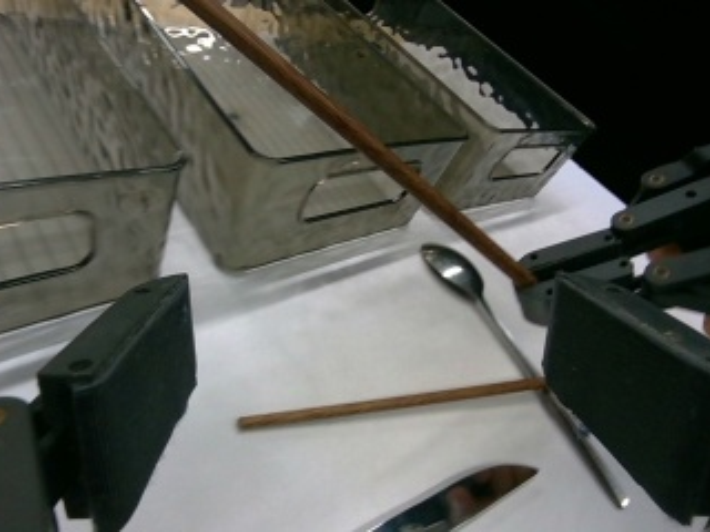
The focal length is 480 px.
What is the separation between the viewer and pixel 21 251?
207mm

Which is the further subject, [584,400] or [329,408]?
[329,408]

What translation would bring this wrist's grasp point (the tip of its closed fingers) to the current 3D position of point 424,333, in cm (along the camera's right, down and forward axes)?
(3.6, 3.1, 16.4)

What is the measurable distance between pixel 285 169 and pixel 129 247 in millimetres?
71

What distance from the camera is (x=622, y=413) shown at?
0.081 meters

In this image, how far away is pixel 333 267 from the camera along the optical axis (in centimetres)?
28.4

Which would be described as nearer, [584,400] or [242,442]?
[584,400]

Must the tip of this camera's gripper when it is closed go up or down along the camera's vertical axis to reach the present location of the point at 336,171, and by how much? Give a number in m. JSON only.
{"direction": "up", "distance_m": 0.053}

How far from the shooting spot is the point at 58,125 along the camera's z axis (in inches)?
10.53

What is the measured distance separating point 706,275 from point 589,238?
1.57 inches

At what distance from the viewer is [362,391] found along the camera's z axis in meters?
0.235

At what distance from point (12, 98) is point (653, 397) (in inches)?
13.05

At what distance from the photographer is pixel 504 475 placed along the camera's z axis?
231 millimetres

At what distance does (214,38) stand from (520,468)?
0.399m

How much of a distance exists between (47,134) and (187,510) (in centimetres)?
21.7

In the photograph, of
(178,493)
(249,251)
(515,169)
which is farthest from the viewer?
(515,169)

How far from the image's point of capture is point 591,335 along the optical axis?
8.7 centimetres

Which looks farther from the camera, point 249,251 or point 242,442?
point 249,251

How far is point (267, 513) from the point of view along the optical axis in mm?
181

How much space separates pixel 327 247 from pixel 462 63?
0.995ft

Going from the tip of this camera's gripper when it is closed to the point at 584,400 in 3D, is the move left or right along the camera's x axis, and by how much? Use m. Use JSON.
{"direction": "right", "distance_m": 0.037}

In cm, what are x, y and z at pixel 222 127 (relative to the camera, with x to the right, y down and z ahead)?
(-5.8, -6.1, 20.8)

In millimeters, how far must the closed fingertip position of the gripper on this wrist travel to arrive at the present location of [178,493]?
118

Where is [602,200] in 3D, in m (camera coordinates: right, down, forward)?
(0.255, -0.068, 0.508)

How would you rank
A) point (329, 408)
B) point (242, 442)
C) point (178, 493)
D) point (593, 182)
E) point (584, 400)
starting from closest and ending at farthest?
point (584, 400) → point (178, 493) → point (242, 442) → point (329, 408) → point (593, 182)

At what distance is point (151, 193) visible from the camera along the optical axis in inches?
6.88

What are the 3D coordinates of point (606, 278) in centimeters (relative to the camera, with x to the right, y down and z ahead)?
(9.0, 0.4, 17.5)
